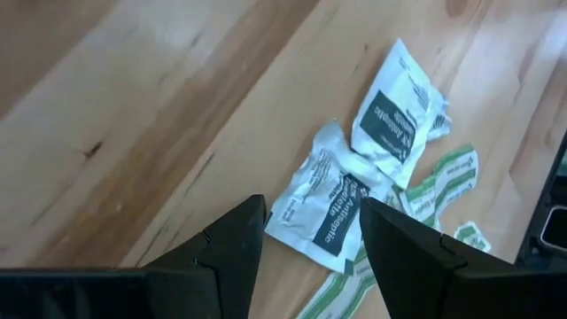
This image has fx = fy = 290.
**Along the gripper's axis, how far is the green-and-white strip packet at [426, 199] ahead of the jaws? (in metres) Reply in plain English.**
0.050 meters more.

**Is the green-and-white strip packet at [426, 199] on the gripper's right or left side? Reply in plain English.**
Right for the green-and-white strip packet at [426, 199].

